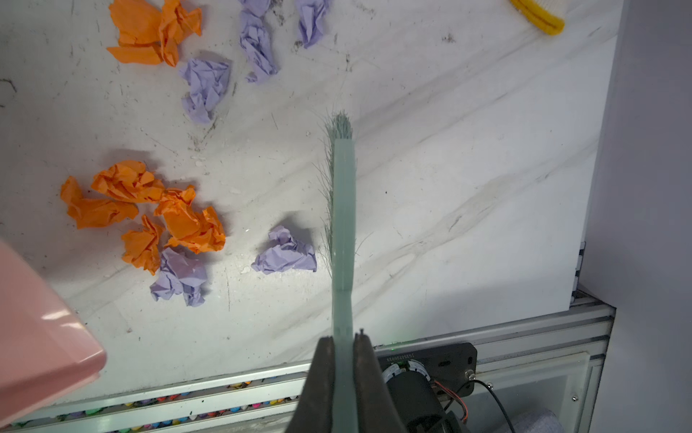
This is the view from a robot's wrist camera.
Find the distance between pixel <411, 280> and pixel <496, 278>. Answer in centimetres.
11.0
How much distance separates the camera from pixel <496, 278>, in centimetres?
29.2
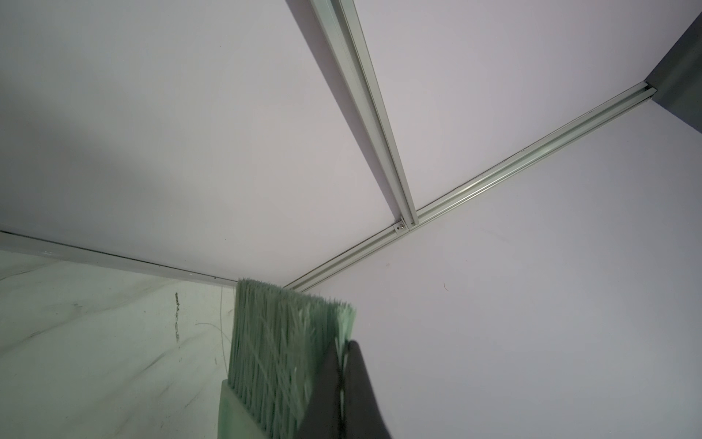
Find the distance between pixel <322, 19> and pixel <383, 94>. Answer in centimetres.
12.0
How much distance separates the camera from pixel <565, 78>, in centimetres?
41.3
